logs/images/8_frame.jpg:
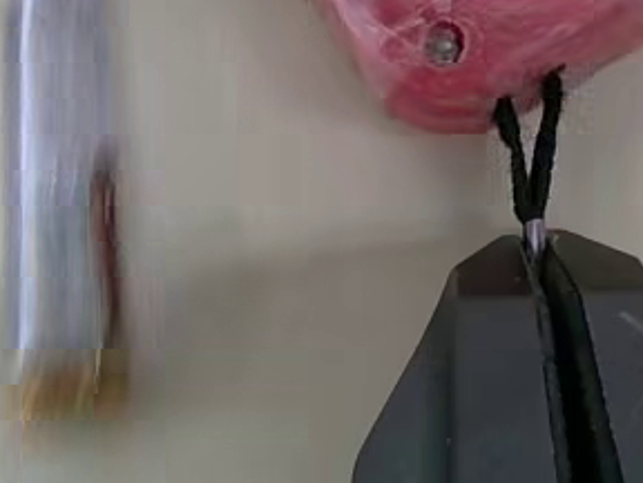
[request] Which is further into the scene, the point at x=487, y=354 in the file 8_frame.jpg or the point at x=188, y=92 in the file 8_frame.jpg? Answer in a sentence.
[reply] That would be the point at x=188, y=92 in the file 8_frame.jpg.
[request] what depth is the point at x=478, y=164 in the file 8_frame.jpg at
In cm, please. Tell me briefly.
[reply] Depth: 10.8 cm.
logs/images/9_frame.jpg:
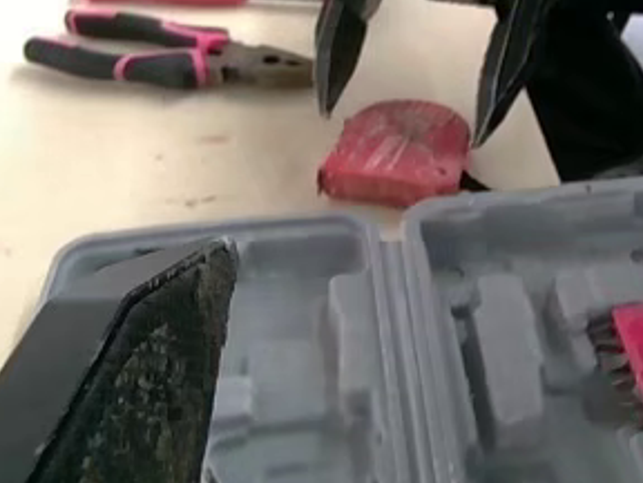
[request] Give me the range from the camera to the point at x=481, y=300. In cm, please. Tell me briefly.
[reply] About 28.9 cm from the camera.
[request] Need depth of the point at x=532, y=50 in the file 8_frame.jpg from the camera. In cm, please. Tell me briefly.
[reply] About 8.9 cm from the camera.
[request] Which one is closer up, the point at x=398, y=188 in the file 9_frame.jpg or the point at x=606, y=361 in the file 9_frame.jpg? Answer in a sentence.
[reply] It's the point at x=606, y=361 in the file 9_frame.jpg.
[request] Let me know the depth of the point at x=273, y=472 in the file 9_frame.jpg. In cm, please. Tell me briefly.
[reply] 26.4 cm from the camera.
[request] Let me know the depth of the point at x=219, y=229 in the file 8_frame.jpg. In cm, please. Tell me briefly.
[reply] Looks like 10.9 cm.
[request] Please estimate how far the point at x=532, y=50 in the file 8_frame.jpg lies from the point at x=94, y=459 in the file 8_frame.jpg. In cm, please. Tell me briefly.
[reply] Roughly 6.4 cm in a straight line.
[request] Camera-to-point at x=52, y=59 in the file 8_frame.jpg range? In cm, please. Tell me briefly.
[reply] Close to 11.7 cm.
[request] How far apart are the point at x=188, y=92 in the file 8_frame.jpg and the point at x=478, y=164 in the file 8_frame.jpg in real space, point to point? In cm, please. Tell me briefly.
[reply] Estimated: 3.8 cm.
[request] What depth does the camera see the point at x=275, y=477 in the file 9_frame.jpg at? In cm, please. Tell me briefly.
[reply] 26.3 cm or so.
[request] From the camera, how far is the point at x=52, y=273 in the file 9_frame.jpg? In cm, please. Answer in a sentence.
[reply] It's 32.1 cm away.
